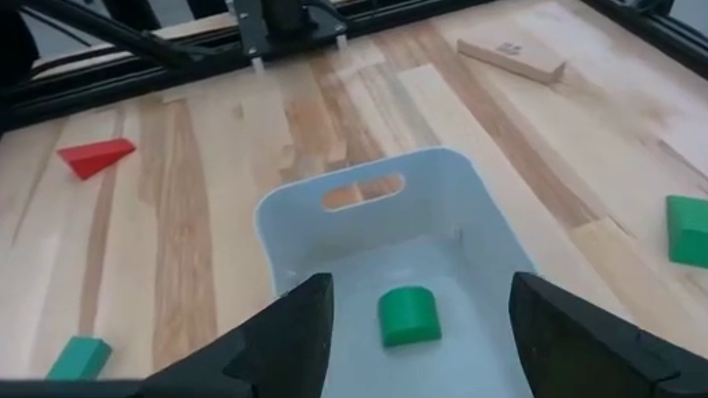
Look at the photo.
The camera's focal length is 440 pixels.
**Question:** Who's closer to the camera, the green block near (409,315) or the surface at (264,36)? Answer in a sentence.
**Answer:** Between the surface at (264,36) and the green block near (409,315), the nearer to the camera turns out to be the green block near (409,315).

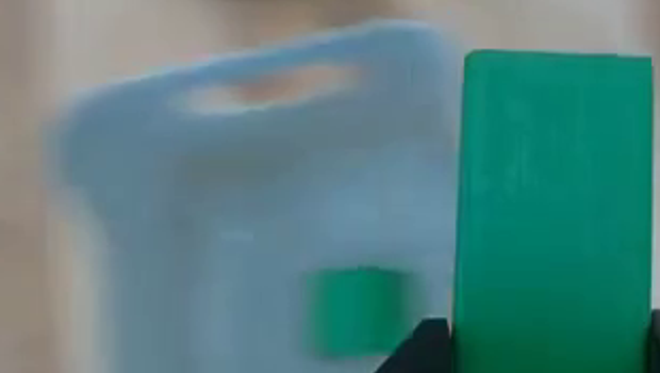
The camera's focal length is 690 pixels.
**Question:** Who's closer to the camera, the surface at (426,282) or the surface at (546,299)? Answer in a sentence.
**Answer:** Between the surface at (546,299) and the surface at (426,282), the nearer to the camera turns out to be the surface at (546,299).

